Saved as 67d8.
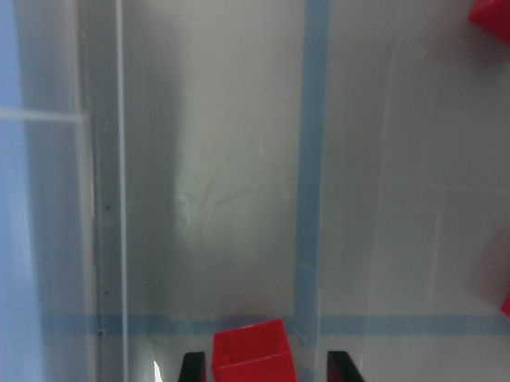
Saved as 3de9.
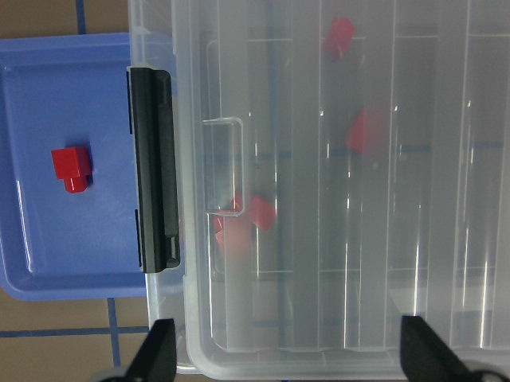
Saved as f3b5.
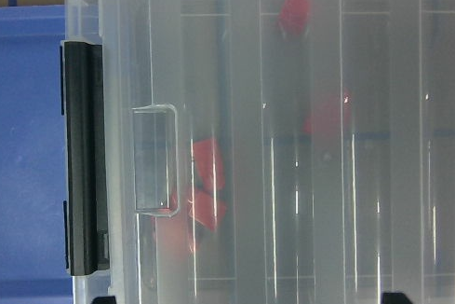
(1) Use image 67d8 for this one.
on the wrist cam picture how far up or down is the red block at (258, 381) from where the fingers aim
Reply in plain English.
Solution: I'd say 0.004 m down.
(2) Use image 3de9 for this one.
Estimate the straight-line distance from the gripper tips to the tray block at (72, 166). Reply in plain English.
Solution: roughly 0.392 m
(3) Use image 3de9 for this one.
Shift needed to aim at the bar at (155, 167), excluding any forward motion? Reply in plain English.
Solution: 0.099 m to the left and 0.061 m up should do it.
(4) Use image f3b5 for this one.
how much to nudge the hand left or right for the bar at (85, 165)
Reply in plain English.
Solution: Just about 0.108 m to the left.
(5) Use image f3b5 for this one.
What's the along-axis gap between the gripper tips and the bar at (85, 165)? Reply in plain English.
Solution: Roughly 0.161 m ahead of the tips.
